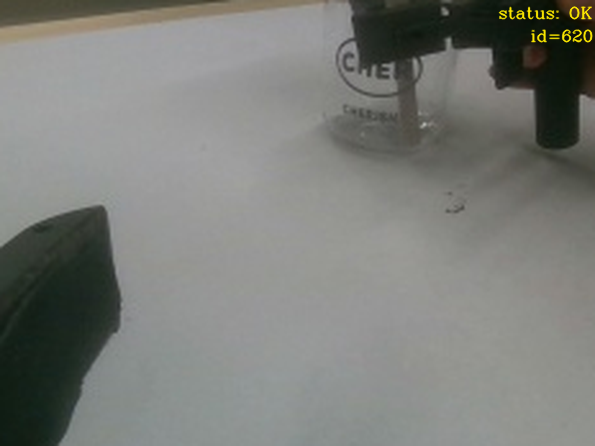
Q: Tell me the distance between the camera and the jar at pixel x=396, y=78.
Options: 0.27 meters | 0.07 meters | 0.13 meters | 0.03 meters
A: 0.27 meters
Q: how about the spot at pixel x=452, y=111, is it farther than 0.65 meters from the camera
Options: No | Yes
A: No
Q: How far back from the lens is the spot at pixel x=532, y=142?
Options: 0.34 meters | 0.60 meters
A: 0.34 meters
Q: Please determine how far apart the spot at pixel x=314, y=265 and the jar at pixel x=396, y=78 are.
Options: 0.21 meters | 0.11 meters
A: 0.11 meters
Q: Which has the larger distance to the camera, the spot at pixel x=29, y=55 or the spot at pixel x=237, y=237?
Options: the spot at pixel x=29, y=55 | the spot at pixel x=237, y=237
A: the spot at pixel x=29, y=55
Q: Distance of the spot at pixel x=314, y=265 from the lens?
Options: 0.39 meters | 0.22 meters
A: 0.22 meters
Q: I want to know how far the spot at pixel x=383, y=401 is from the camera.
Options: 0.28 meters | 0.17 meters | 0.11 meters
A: 0.17 meters
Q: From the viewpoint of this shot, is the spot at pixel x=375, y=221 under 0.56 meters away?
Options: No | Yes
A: Yes
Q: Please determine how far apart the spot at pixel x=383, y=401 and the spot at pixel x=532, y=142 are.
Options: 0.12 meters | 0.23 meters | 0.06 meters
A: 0.23 meters
